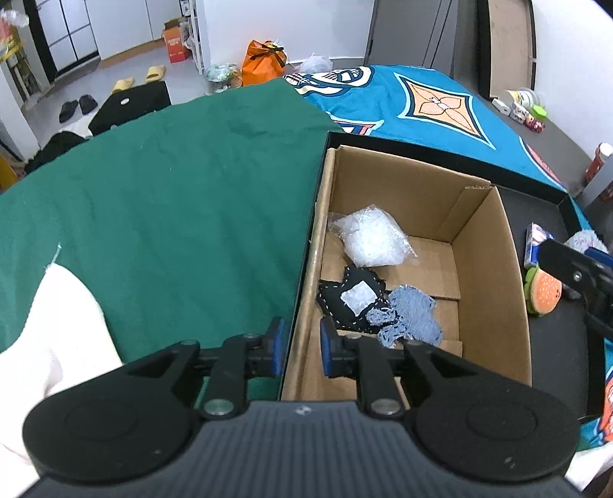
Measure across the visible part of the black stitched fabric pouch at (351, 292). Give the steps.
Actual size ≈ 5.4 cm
Edge pixels: (342, 329), (359, 267)
Apparent size = √((359 − 342)² + (329 − 267)²) = 64 px
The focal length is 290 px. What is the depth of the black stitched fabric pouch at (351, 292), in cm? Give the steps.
Distance = focal length × actual size / apparent size = 290 × 5.4 / 64 = 24.5 cm
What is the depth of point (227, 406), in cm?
5.9
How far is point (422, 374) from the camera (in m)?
0.072
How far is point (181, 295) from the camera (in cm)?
25.3
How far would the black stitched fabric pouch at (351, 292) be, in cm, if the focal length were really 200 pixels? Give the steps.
Distance = focal length × actual size / apparent size = 200 × 5.4 / 64 = 16.9 cm
